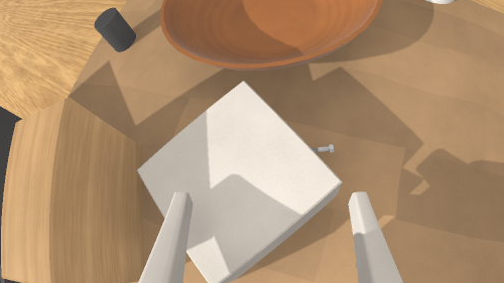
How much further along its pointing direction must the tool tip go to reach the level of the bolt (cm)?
4.5
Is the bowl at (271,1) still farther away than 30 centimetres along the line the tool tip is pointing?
Nope.
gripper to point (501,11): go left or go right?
right
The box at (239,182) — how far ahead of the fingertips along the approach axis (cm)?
1.0
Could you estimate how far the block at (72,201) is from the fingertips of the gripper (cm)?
9.8
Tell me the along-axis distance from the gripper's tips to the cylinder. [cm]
15.4
